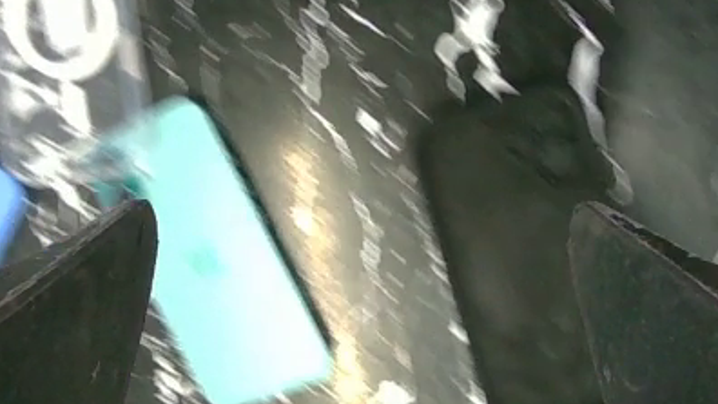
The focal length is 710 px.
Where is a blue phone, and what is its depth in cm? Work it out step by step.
Location: (227, 296)
Endpoints: (137, 119), (277, 394)
Apparent size = √((277 - 137)² + (394 - 119)²) = 309 px
Real size ≈ 14.7 cm
Distance = focal length · real size / apparent size = 710 · 14.7 / 309 = 33.8 cm
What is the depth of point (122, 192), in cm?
34.0
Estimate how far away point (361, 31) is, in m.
0.309
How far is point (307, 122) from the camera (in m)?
0.321
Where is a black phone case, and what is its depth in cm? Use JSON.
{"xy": [514, 163], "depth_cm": 30.2}
